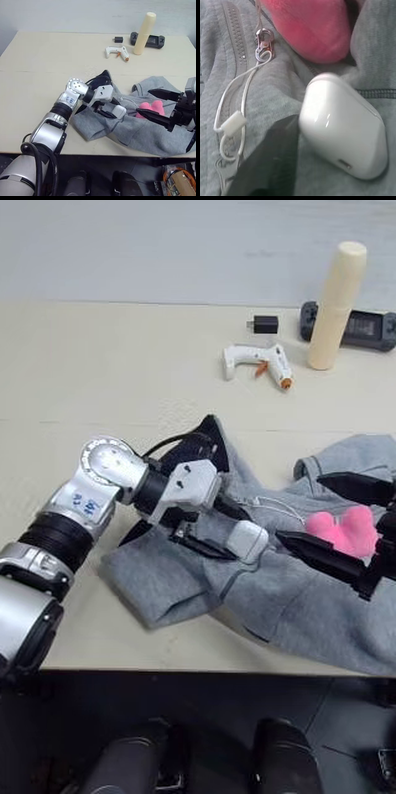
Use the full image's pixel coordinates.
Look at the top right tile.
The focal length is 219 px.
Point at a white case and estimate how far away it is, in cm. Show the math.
Position in the image: (343, 125)
Edge pixels: (305, 94), (386, 166)
Span in pixels = √((386 − 305)² + (166 − 94)²) = 108 px
Real span ≈ 5.1 cm
Depth = focal length × real span / span in pixels = 219 × 5.1 / 108 = 10.3 cm
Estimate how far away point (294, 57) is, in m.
0.154
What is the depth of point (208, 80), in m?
0.138
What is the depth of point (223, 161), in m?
0.095
